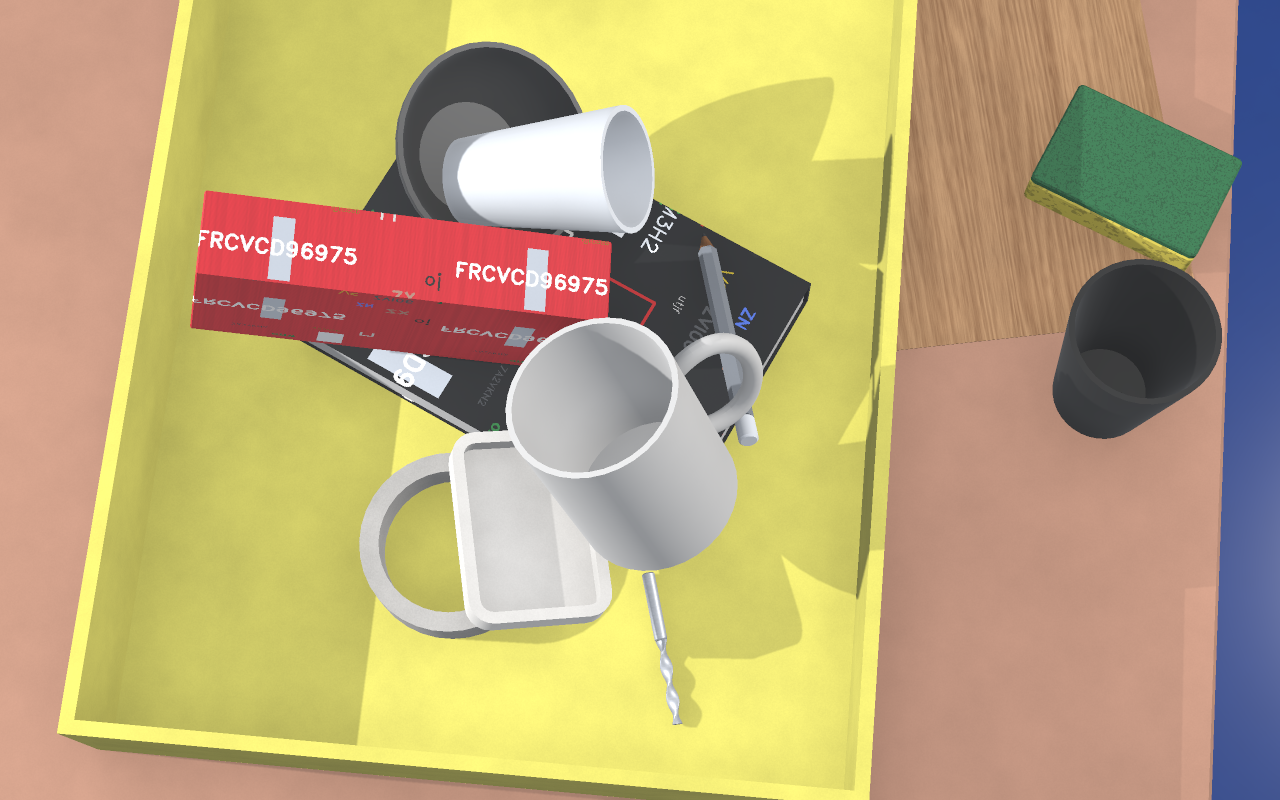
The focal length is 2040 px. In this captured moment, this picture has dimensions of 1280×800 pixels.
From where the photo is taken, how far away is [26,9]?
3.919 feet

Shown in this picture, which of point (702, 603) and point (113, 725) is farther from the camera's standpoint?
point (702, 603)

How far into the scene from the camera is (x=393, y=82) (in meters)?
1.174

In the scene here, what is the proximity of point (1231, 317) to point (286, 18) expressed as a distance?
1.025 m

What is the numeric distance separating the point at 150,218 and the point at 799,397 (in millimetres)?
361

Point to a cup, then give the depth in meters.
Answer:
(555, 174), 1.034 meters

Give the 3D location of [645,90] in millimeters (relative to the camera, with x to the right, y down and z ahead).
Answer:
(3, -178, 1170)

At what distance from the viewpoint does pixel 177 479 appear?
1112mm

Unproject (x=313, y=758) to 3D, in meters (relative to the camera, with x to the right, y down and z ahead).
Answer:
(-0.161, 0.177, 1.008)

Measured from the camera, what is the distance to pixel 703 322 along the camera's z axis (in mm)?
1099

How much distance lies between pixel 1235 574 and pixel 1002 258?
77.7 cm

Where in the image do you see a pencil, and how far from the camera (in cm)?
(725,325), 106.8 cm

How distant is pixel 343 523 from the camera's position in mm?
1104

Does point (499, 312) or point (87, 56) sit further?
point (87, 56)

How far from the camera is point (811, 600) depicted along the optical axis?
108.8cm

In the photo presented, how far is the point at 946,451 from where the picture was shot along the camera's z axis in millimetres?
1112

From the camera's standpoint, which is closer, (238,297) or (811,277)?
(238,297)

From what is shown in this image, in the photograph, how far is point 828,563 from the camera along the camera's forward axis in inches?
43.04

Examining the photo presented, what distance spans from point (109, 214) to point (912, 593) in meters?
0.499
